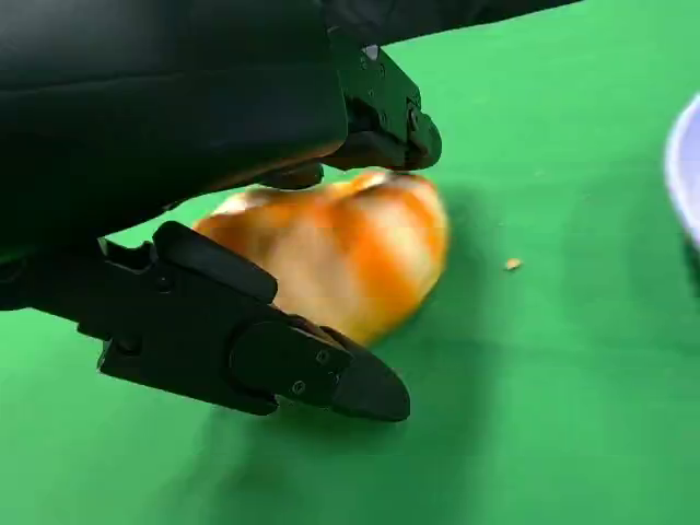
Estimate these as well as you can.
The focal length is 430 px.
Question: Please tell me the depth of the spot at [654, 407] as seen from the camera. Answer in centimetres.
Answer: 10.0 cm

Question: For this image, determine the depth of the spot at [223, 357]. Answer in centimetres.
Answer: 8.8 cm

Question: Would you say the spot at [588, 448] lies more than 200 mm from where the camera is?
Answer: no

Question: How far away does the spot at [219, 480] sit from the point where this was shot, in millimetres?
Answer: 130 mm

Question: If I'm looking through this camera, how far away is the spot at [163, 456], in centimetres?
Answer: 14.5 cm

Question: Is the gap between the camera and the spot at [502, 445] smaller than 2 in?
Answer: no

